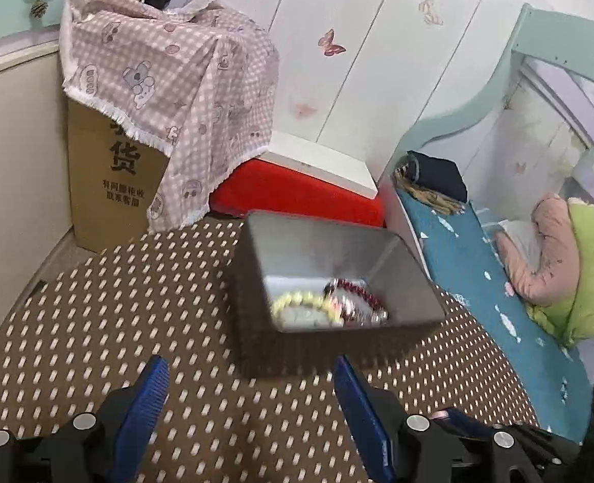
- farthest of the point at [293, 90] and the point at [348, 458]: the point at [293, 90]
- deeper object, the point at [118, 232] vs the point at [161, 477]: the point at [118, 232]
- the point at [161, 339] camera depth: 19.1 cm
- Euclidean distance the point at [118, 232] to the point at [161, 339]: 94.6 cm
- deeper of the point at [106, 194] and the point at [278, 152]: the point at [278, 152]
